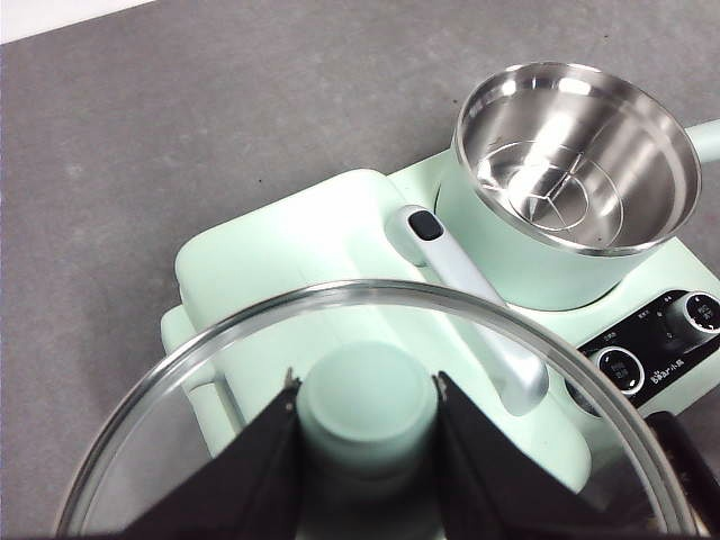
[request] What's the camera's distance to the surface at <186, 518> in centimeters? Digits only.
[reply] 7
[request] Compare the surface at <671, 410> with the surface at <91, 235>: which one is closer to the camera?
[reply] surface at <671, 410>
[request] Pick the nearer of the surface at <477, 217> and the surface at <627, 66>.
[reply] surface at <477, 217>
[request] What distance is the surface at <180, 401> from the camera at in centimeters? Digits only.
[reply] 32
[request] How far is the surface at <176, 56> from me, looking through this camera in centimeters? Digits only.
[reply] 54
